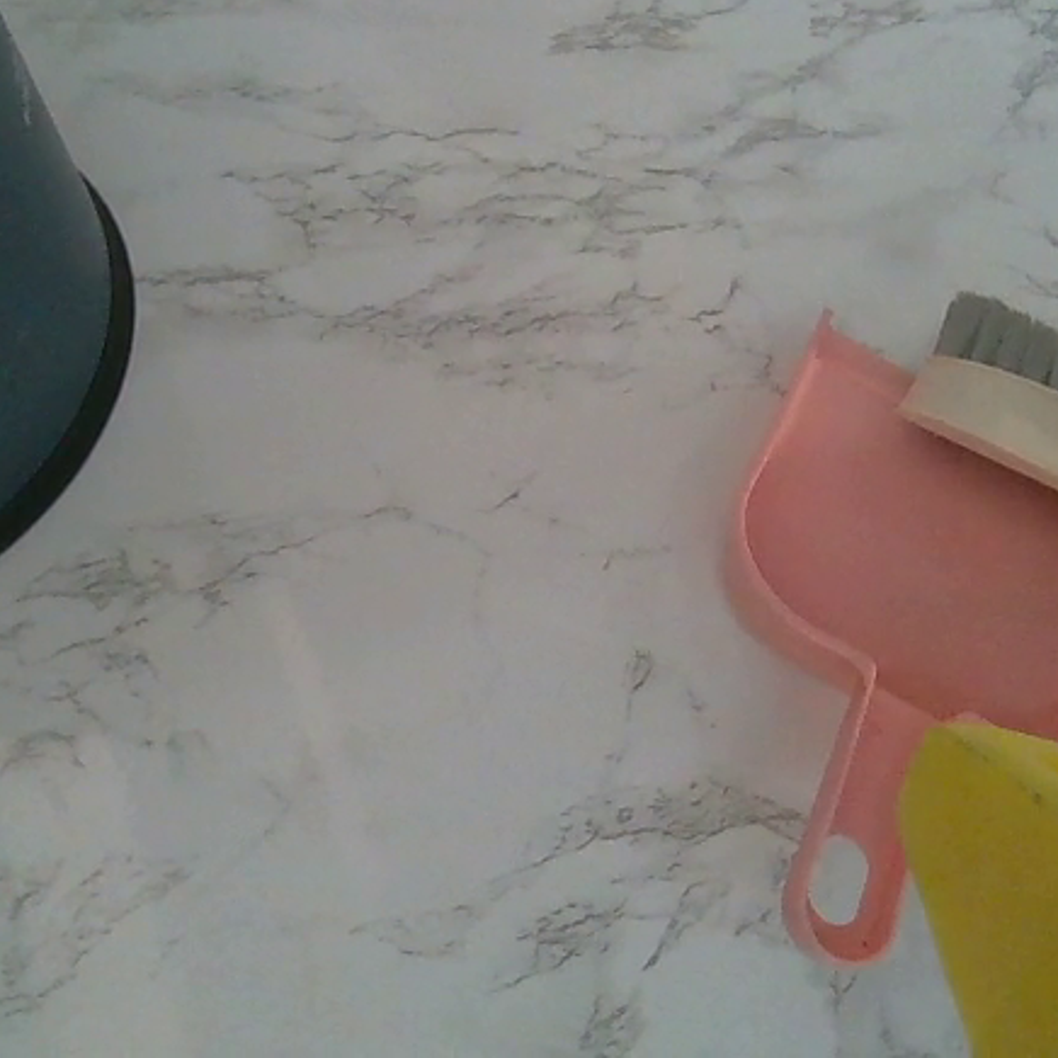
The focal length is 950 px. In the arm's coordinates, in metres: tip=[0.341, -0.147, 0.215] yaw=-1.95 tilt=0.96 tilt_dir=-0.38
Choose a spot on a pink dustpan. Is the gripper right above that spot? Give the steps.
Pink dustpan: at (918, 573)
Where the gripper would land: (420, 870)
Error right in the picture ~ 0.164 m
Error up in the picture ~ 0.093 m
Picture right, in the arm's axes = (cos(yaw), sin(yaw)) = (cos(-1.95), sin(-1.95)) = (-0.370, -0.929)
Picture up, in the arm's axes = (-sin(yaw), cos(yaw)) = (0.929, -0.370)
Move = error right * picture right + error up * picture up = 0.164 * (-0.370, -0.929) + 0.093 * (0.929, -0.370) = (0.026, -0.187) m
New position = tip + move = (0.341, -0.147) + (0.026, -0.187) = (0.367, -0.334) m
Length of the move = sqrt(0.026**2 + (-0.187)**2) = 0.189 m
Lined up (within 0.02 m)? 0.189 >= 0.02, so no
